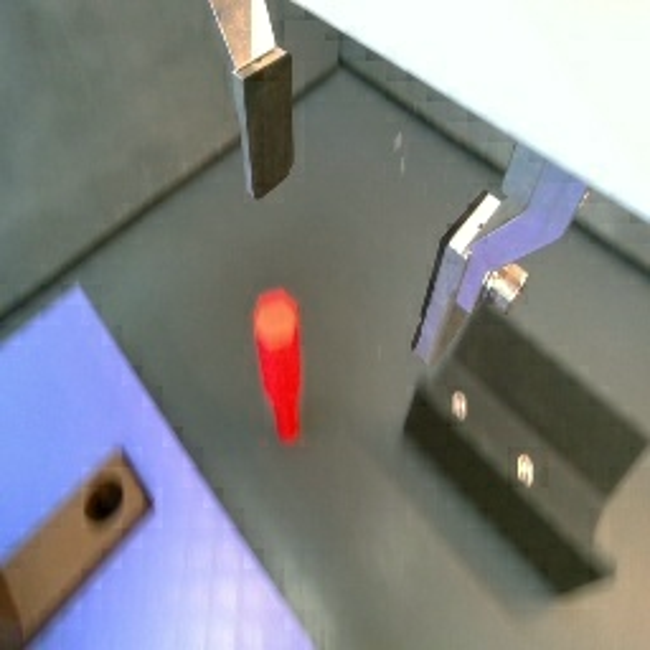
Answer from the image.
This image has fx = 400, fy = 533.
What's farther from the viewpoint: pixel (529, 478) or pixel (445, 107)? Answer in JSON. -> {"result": "pixel (445, 107)"}
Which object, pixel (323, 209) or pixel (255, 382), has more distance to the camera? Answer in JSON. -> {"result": "pixel (323, 209)"}
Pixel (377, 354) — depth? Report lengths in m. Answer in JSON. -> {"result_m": 0.30}
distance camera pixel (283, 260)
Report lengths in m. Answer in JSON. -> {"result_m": 0.35}
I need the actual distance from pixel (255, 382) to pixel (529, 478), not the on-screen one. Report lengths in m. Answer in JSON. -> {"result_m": 0.19}
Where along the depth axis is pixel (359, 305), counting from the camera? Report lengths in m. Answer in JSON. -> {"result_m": 0.32}
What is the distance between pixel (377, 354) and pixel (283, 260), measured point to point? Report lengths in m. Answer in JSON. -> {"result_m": 0.10}
